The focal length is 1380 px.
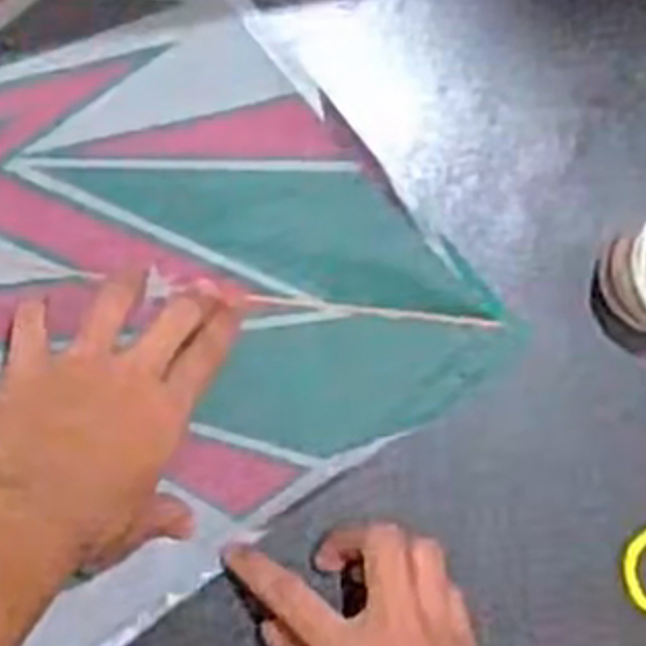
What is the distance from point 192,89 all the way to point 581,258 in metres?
0.212

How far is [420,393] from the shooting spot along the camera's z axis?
0.693 m

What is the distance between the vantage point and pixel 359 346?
691 millimetres

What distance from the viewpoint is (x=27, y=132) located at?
2.244 feet

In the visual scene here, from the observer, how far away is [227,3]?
0.696m

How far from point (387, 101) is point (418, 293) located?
0.324 ft

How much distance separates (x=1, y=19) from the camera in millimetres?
685

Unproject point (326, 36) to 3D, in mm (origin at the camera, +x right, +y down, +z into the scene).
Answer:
(2, -146, 699)

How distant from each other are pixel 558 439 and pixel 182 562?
19.4cm

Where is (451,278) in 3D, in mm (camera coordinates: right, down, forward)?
(64, -22, 695)

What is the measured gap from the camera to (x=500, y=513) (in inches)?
27.19

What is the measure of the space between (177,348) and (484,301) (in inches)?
6.36

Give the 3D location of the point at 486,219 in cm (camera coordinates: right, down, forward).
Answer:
(8.2, -5.2, 69.8)

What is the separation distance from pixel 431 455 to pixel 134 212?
7.45 inches

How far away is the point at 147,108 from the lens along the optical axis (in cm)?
69.0

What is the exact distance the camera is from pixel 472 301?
69.5 cm

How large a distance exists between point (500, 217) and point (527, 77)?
74 millimetres

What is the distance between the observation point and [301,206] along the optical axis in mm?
693
